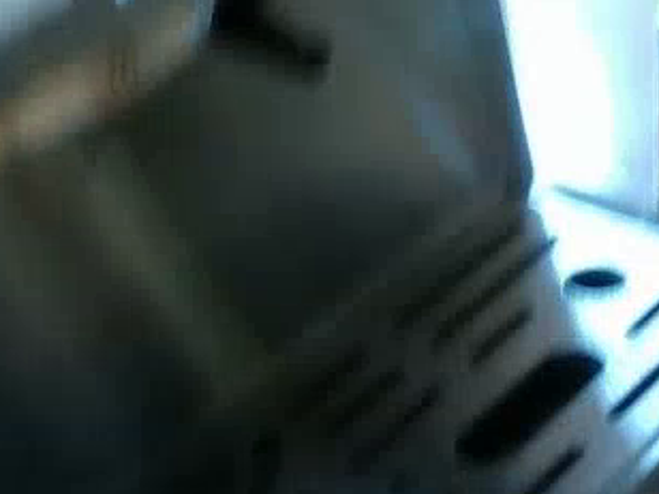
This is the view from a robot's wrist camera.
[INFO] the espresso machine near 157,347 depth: 14.4 in.
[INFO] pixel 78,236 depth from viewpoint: 13.2 in.
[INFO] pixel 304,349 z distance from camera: 16.0 in.
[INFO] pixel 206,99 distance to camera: 13.9 in.
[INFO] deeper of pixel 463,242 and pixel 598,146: Pixel 598,146.
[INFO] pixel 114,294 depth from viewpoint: 13.7 in.
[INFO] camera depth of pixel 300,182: 15.3 in.
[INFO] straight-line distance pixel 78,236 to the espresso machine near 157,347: 1.9 in.
